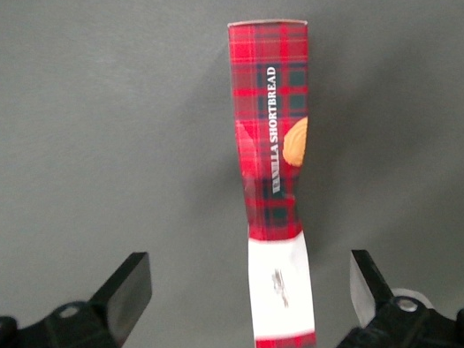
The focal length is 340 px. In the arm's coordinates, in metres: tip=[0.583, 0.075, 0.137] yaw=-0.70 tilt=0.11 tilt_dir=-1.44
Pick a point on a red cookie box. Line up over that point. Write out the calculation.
Red cookie box: pixel (276, 183)
Where the gripper would land: (246, 212)
Gap right in the image ~ 0.017 m
Gap up in the image ~ 0.021 m
Image right, in the arm's axes = (cos(yaw), sin(yaw)) = (cos(-0.70), sin(-0.70)) = (0.765, -0.644)
Image up, in the arm's axes = (-sin(yaw), cos(yaw)) = (0.644, 0.765)
Move = gap right * image right + gap up * image up = 0.017 * (0.765, -0.644) + 0.021 * (0.644, 0.765) = (0.027, 0.005) m
New position = tip + move = (0.583, 0.075) + (0.027, 0.005) = (0.610, 0.080) m
Length of the move = sqrt(0.027**2 + 0.005**2) = 0.027 m
Already lined up (within 0.02 m)? 0.027 >= 0.02, so no
